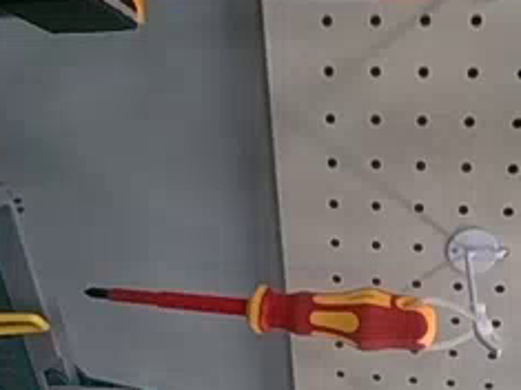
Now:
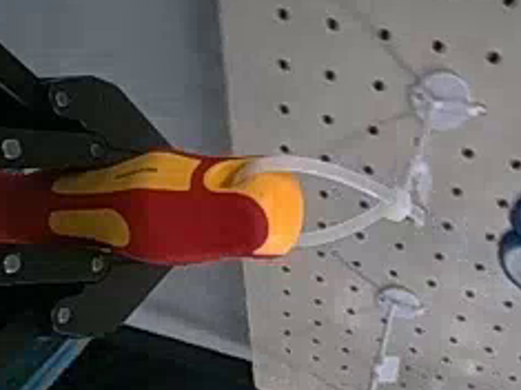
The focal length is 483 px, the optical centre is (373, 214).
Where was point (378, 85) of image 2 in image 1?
[417, 247]
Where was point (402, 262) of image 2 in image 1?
out of view
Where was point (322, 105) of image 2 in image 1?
[371, 270]
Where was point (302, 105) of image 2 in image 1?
[353, 273]
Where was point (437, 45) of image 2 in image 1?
[463, 209]
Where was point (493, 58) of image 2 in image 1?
[508, 212]
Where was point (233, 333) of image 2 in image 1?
out of view
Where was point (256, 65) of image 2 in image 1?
[311, 246]
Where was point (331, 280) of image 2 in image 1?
out of view
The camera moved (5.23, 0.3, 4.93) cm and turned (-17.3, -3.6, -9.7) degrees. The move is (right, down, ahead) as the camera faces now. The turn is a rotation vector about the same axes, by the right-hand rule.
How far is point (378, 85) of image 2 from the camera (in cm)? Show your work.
Match in image 1: (417, 247)
Lens distortion: small
With the camera's turn undone = (417, 247) rotated by (17.3, 3.6, 9.7) degrees = (456, 109)
Parallax in x = 456 - 378 = 78 px
Pixels from centre = 456 - 373 = 83 px
Depth = (focal length * move right - pixels from centre * move ahead) / parallax = (483 * 5.23 - 83 * 4.93) / 78 = (2526.09 - 409.19) / 78 = 2116.9 / 78 = 27.1 cm
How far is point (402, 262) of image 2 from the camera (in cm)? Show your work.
Match in image 1: out of view, so can't triangulate
Depth: about 35.0 cm
